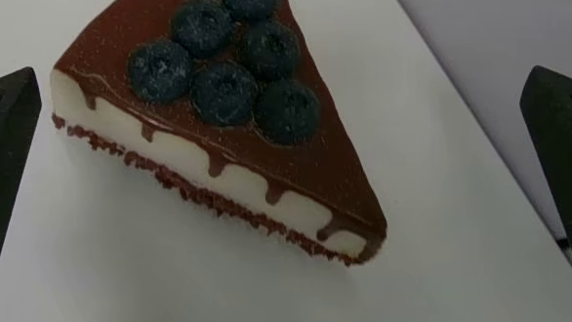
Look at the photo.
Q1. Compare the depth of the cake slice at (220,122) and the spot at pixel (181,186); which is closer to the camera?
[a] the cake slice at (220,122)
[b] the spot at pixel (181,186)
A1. a

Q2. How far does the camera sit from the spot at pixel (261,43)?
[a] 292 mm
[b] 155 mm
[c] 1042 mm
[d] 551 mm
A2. b

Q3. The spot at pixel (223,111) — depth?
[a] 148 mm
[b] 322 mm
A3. a

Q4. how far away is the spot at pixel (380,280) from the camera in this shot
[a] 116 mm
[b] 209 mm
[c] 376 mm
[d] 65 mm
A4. b

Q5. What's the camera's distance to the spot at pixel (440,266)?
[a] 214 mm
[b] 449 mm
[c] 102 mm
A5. a

